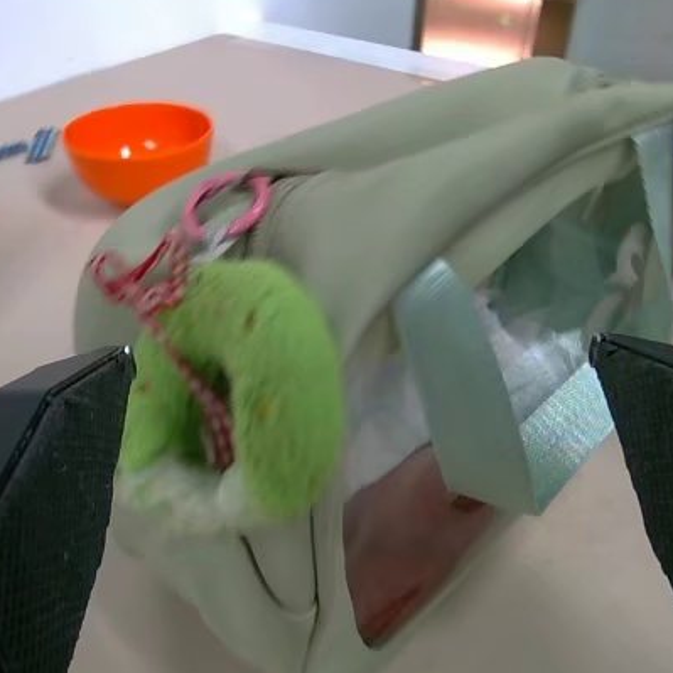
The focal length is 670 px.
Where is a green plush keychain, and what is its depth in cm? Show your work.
Location: (248, 334)
Edge pixels: (231, 260), (231, 530)
Apparent span = 530 − 260 = 270 px
Actual span ≈ 5.8 cm
Depth = focal length × actual span ÷ apparent span = 670 × 5.8 ÷ 270 = 14.4 cm
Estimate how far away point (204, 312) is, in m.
0.143
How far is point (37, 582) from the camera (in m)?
0.067
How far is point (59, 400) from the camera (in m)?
0.075
